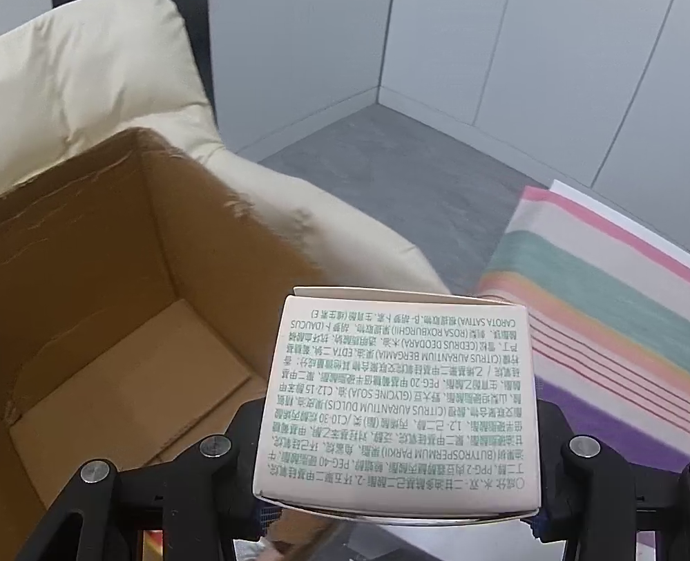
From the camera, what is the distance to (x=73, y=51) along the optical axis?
0.36 metres

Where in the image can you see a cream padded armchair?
(19,116)

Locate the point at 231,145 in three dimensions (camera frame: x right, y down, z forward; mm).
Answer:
(-344, -394, 1186)

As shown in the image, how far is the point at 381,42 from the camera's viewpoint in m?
1.40

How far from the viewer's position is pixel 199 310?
431 millimetres

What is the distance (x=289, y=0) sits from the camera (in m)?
0.99

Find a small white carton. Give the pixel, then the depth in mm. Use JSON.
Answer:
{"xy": [399, 406], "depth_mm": 74}

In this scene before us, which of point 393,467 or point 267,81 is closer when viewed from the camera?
point 393,467

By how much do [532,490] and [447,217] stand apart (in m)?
1.19

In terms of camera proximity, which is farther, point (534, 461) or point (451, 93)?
point (451, 93)

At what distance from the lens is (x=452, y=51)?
126.1 centimetres

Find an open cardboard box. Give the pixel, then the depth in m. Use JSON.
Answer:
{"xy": [54, 316], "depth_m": 0.334}

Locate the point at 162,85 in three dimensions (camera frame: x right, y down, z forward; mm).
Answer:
(-218, -220, 423)

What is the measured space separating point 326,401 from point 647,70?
1295 mm

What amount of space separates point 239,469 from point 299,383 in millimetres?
23

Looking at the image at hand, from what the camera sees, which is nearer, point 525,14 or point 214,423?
point 214,423

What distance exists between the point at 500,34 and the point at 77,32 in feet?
3.95

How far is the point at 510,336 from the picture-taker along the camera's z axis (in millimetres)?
78

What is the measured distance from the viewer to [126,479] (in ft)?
0.24

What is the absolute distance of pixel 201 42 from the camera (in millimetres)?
883
